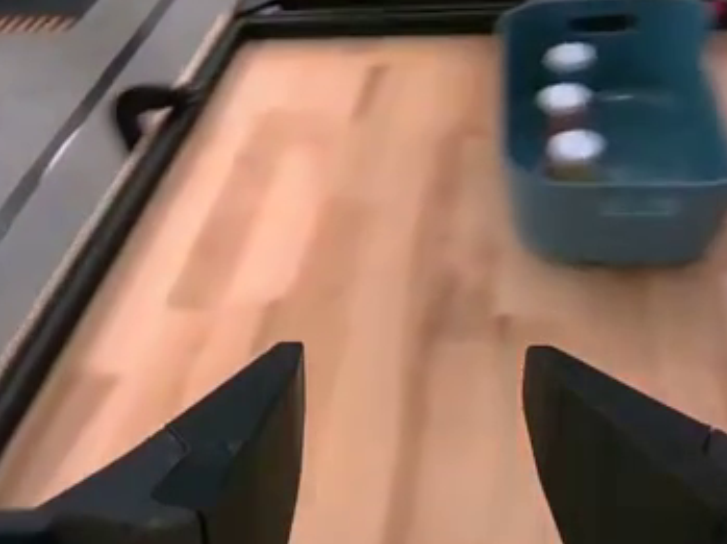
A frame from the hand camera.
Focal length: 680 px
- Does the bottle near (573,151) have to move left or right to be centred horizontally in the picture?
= left
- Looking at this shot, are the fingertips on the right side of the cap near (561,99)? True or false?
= False
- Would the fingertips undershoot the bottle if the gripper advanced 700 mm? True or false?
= False
